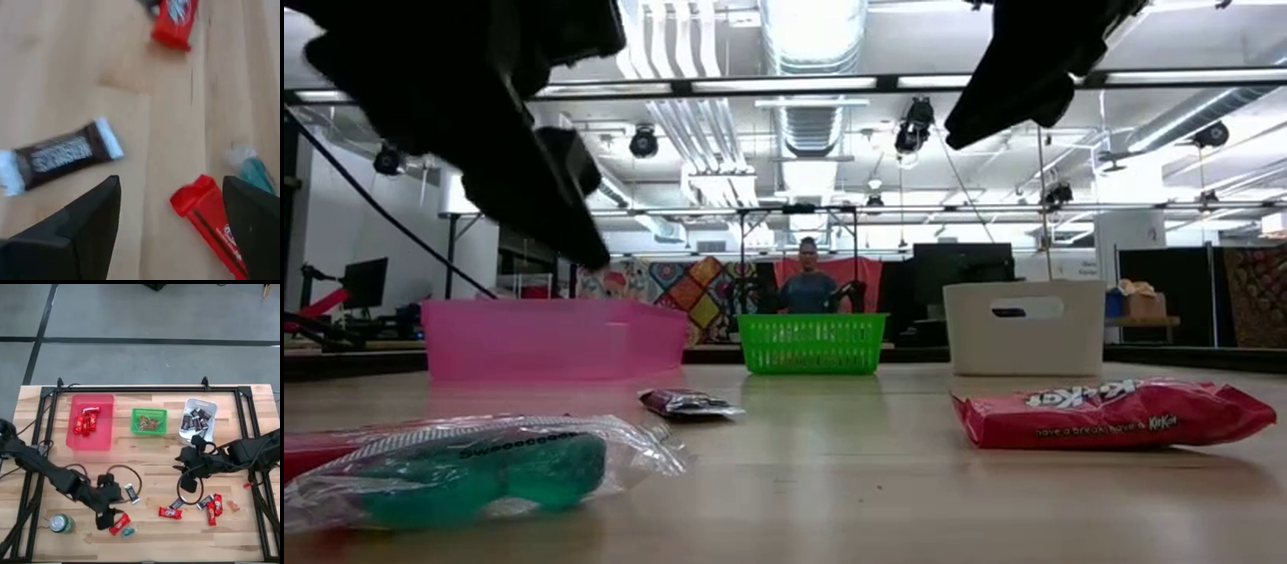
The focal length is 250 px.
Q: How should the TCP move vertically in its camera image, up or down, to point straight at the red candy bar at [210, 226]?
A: Down
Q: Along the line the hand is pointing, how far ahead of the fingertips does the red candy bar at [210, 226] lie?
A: 4.2 cm
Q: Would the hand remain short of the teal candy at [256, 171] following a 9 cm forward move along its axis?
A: No
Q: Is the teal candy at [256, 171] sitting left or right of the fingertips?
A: Right
